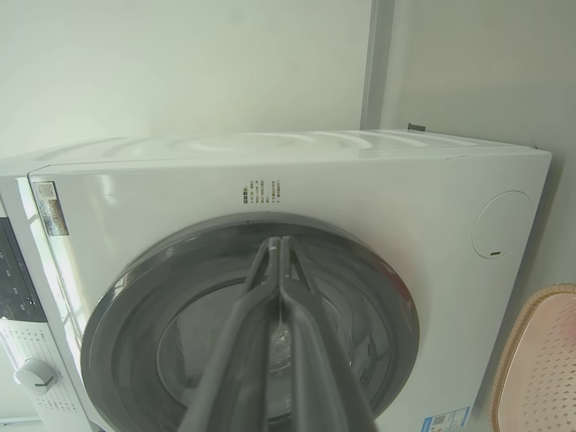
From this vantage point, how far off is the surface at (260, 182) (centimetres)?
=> It's roughly 39.3 cm from the lens.
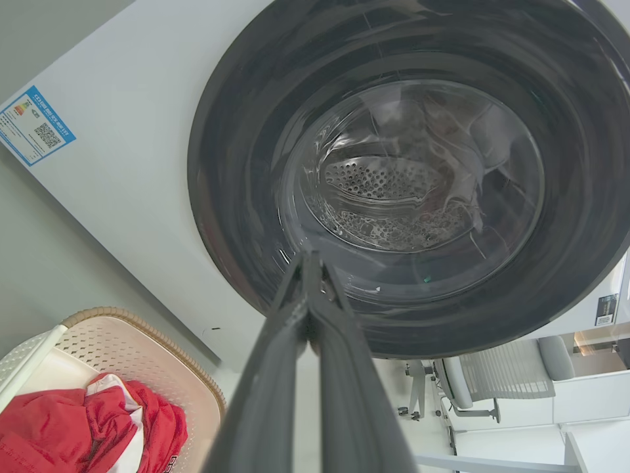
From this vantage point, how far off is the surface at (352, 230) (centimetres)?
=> It's roughly 48.7 cm from the lens.
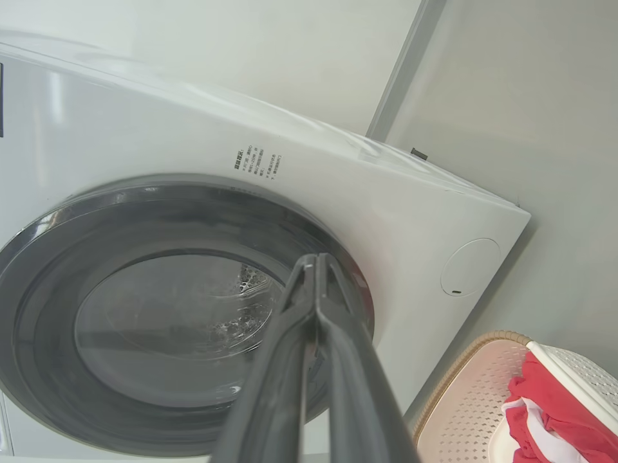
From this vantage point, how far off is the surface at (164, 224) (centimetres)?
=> It's roughly 37.6 cm from the lens.
